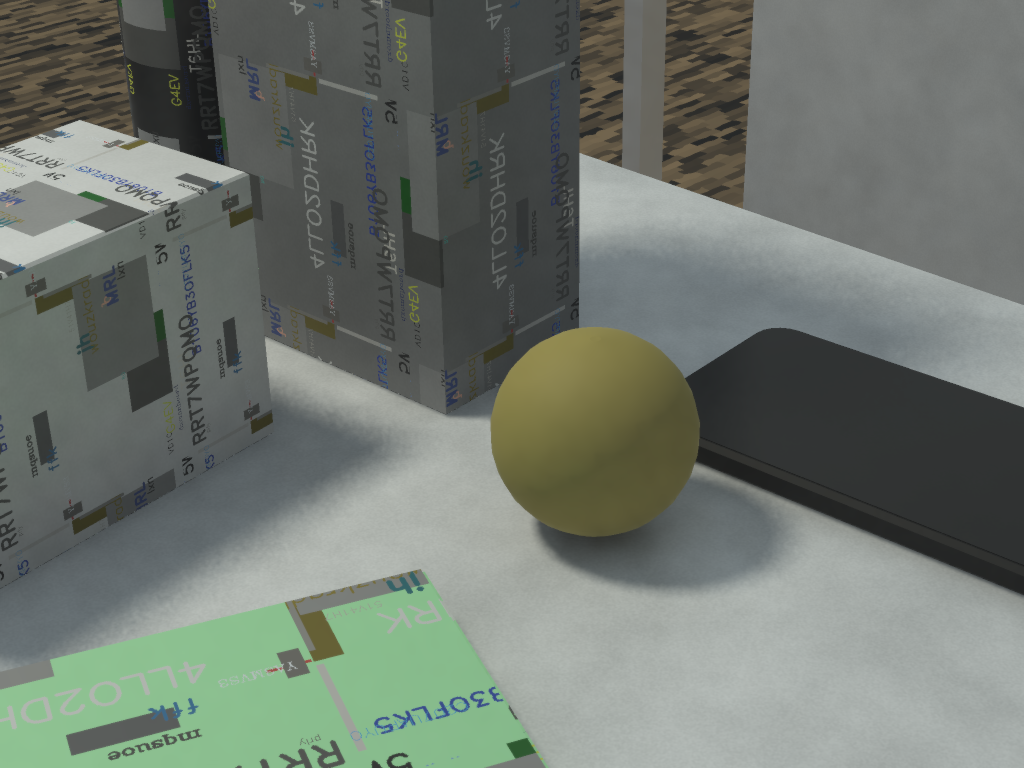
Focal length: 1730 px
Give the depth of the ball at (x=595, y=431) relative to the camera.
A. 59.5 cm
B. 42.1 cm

B. 42.1 cm

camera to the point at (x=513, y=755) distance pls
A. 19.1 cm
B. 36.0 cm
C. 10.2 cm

B. 36.0 cm

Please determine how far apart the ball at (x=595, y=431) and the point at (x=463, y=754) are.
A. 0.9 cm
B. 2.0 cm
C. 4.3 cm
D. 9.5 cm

D. 9.5 cm

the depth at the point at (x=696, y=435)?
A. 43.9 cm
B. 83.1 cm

A. 43.9 cm

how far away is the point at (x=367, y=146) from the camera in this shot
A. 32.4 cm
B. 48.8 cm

B. 48.8 cm

